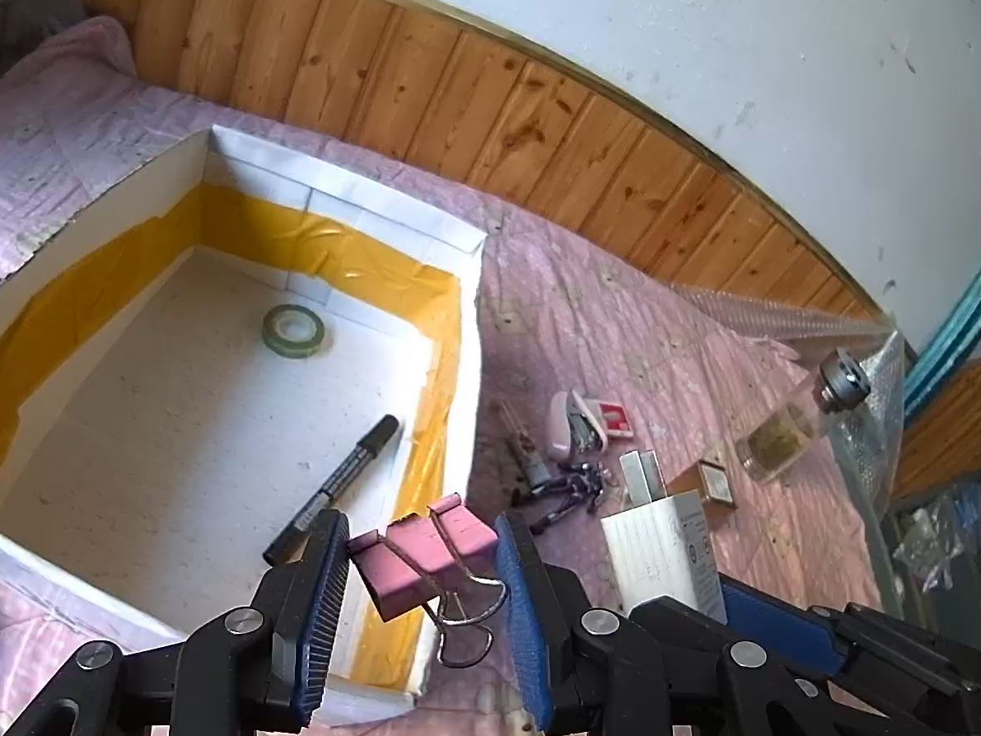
Question: If the arm drove the camera straight at either of the tape roll or the pink binder clip at the same speed, which would leave more time to stop before impact?
A) the pink binder clip
B) the tape roll
Answer: B

Question: If this were one lens of a stereo pair, which would show the larger disparity between left and right images: the pink binder clip or the tape roll?
A) the pink binder clip
B) the tape roll
Answer: A

Question: If the tape roll had to be moved to sit on the centre marker, should it go right or left?
A) right
B) left
Answer: A

